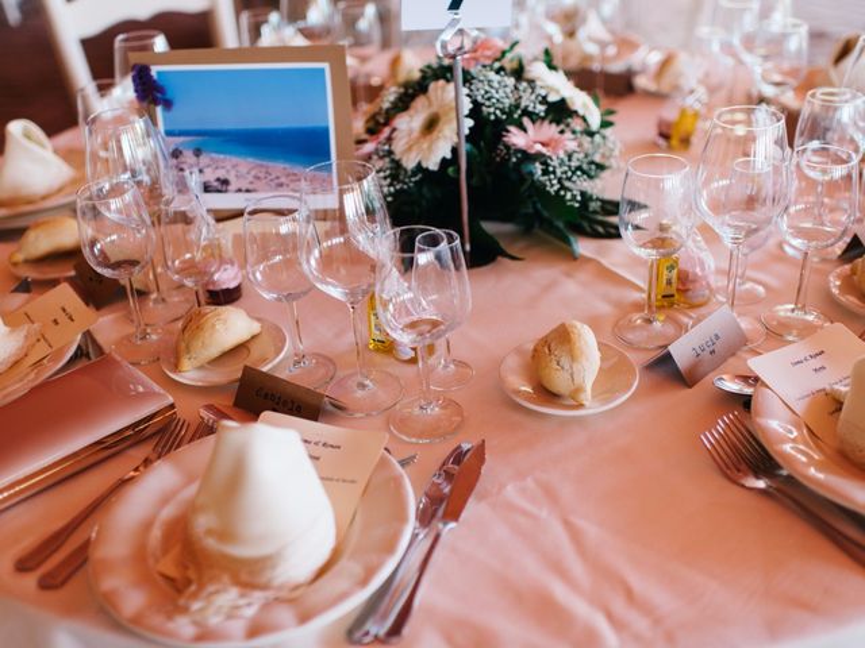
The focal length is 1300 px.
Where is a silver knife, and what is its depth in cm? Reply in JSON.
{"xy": [418, 535], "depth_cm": 89.5}
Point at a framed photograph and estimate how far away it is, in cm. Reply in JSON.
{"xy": [253, 116], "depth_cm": 128.4}
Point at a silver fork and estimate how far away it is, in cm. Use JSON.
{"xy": [85, 512], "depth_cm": 93.6}
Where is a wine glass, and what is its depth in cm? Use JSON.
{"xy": [348, 266], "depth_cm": 106.4}
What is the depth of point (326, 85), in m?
1.256
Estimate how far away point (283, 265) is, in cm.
108.1
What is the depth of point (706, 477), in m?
0.940
